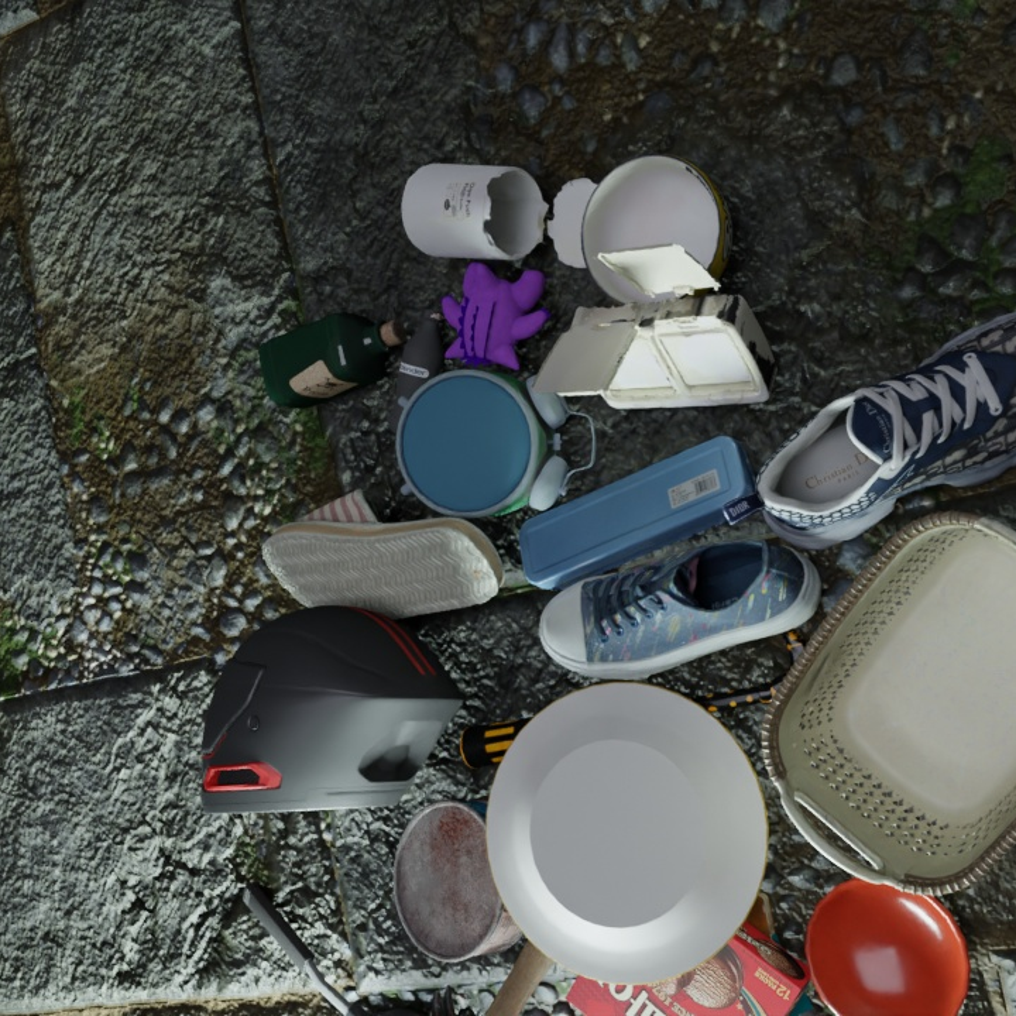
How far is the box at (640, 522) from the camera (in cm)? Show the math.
Edge pixels: (522, 565), (751, 469)
Actual span across the view: about 20.1 cm
Span in the image = sqrt((751 - 522)^2 + (565 - 469)^2) = 248 px
Focal length: about 1290 px
Depth = focal length * actual span / span in the image = 1290 * 20.1 / 248 = 104.6 cm
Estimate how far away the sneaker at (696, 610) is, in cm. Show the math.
Edge pixels: (542, 647), (817, 569)
Actual span across the view: about 21.9 cm
Span in the image = sqrt((817 - 542)^2 + (647 - 569)^2) = 286 px
Depth = focal length * actual span / span in the image = 1290 * 21.9 / 286 = 98.8 cm
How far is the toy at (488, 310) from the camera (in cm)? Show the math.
Edge pixels: (483, 263), (483, 364)
Actual span across the view: about 8.4 cm
Span in the image = 364 - 263 = 101 px
Depth = focal length * actual span / span in the image = 1290 * 8.4 / 101 = 107.3 cm
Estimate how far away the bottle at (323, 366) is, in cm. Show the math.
Edge pixels: (263, 382), (403, 328)
Actual span across the view: about 13.2 cm
Span in the image = sqrt((403 - 263)^2 + (382 - 328)^2) = 150 px
Depth = focal length * actual span / span in the image = 1290 * 13.2 / 150 = 113.5 cm
